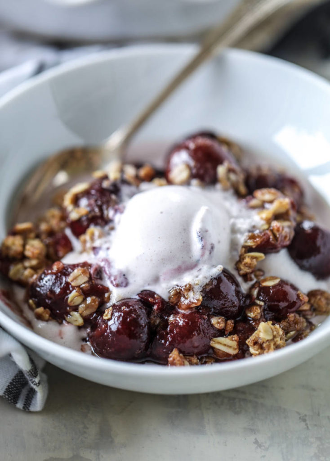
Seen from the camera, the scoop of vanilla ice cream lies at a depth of twenty-six centimetres.
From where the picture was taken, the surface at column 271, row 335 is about twenty-four centimetres away.
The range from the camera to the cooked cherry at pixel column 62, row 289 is twenty-five centimetres.
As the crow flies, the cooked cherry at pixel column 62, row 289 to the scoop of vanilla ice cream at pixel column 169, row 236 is four centimetres.
